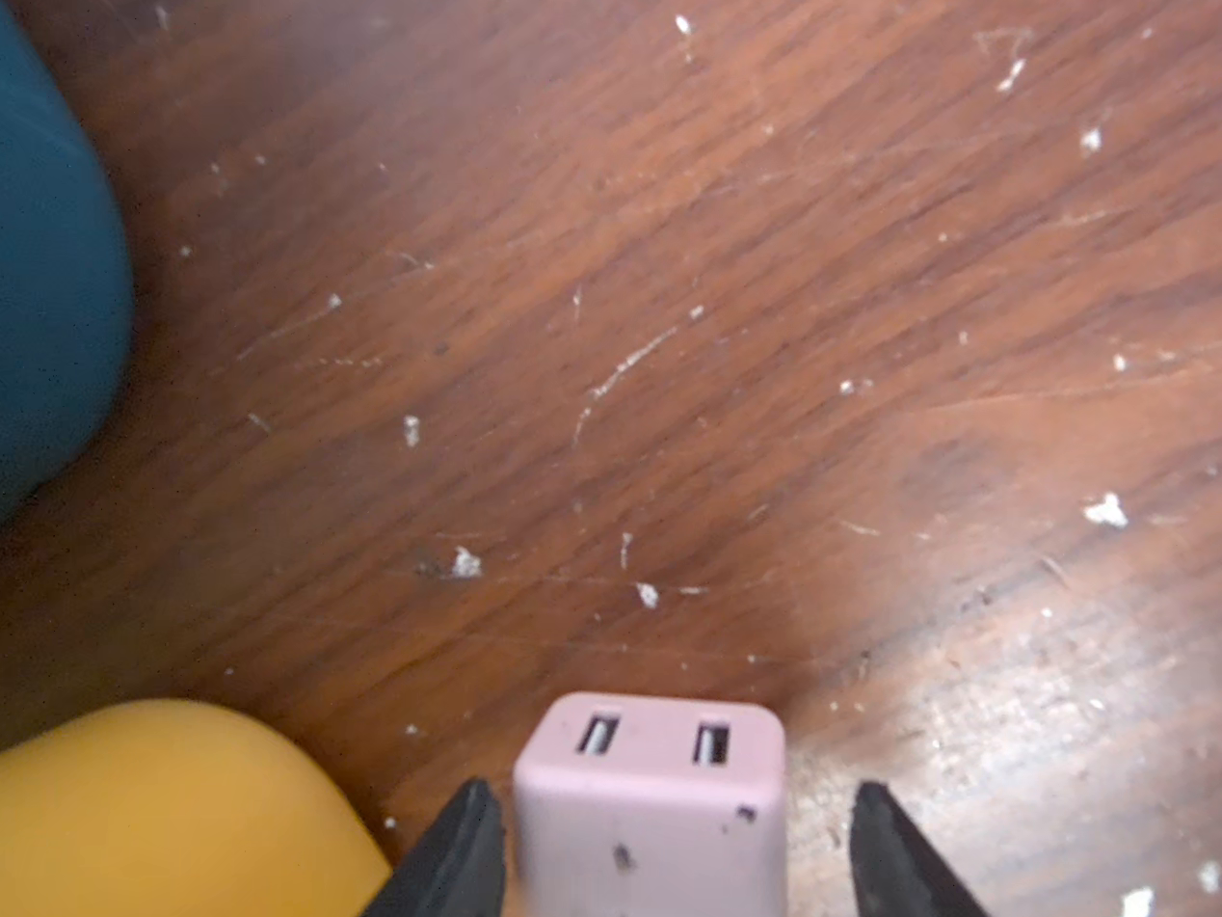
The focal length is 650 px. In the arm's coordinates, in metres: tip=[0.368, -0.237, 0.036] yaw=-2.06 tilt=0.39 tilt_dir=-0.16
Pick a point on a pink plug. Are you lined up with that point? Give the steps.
Pink plug: at (647, 779)
Where the gripper would land: (664, 793)
Offset right in the picture ≈ -0.001 m
Offset up in the picture ≈ 0.010 m
Picture right, in the arm's axes = (cos(yaw), sin(yaw)) = (cos(-2.06), sin(-2.06)) = (-0.470, -0.883)
Picture up, in the arm's axes = (-sin(yaw), cos(yaw)) = (0.883, -0.470)
Move = offset right * picture right + offset up * picture up = -0.001 * (-0.470, -0.883) + 0.010 * (0.883, -0.470) = (0.009, -0.004) m
Goal = tip + move = (0.368, -0.237) + (0.009, -0.004) = (0.377, -0.241) m
Length of the move = sqrt(0.009^2 + (-0.004)^2) = 0.010 m
Lined up (within 0.02 m)? 0.010 < 0.02, so yes
